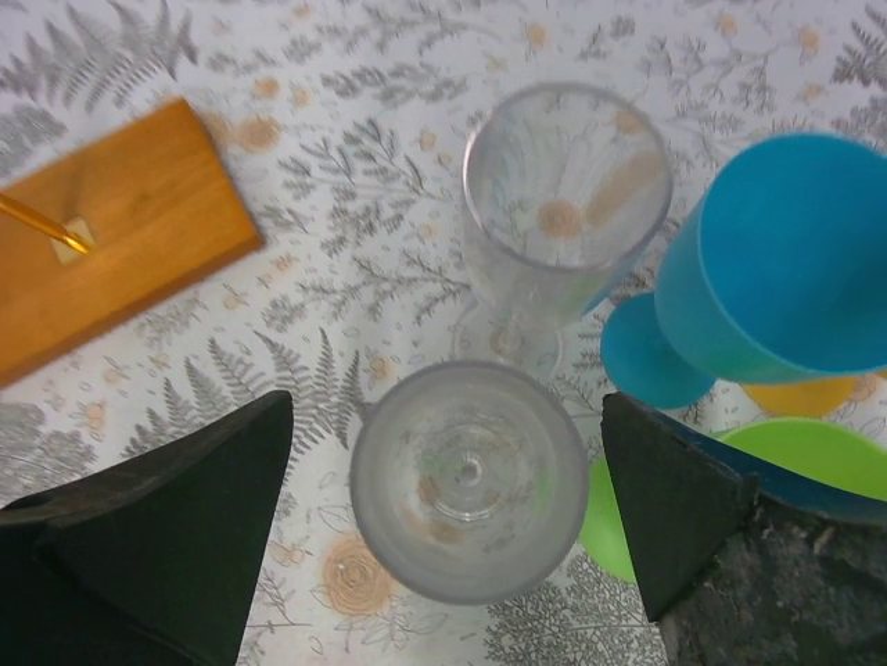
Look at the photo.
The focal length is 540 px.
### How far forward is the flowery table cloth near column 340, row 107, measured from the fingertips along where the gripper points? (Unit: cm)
29.2 cm

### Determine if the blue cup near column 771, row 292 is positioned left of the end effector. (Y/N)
N

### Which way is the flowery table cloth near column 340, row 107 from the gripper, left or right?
Left

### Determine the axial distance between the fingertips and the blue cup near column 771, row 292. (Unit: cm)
9.5 cm

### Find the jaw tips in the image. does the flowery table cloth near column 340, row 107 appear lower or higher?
Higher

